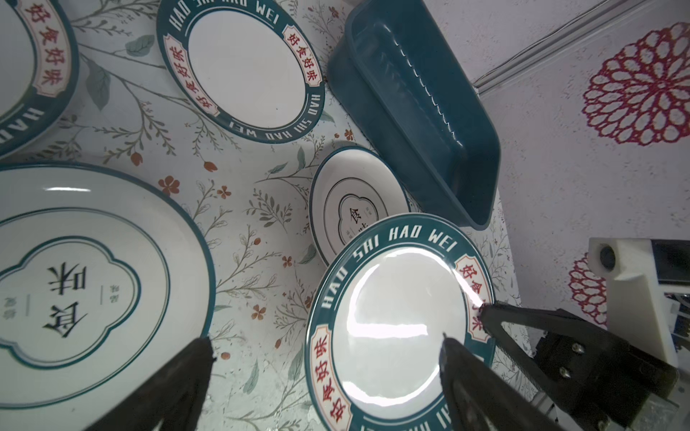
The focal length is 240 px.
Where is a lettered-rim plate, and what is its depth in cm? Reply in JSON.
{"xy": [183, 17], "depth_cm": 23.6}
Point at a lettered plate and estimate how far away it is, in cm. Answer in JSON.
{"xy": [109, 277], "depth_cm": 18.1}
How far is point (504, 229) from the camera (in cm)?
59.3
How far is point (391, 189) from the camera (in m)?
0.366
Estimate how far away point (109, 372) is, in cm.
17.1
